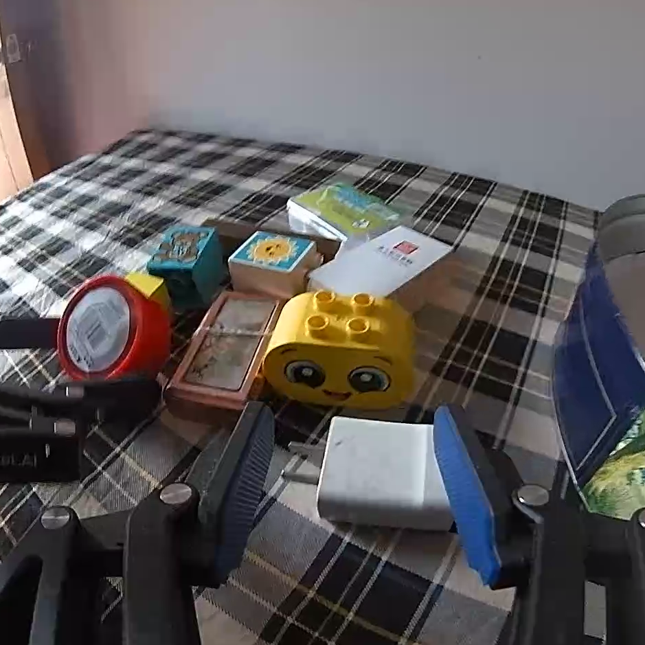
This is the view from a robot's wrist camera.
**Is the width of the yellow toy brick at 336,350 smaller than 4 cm? Format: JSON**
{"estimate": false}

**Image-space vertical direction needed to move the yellow toy brick at 336,350 onto the white charger: up or down? Format: JSON**
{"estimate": "down"}

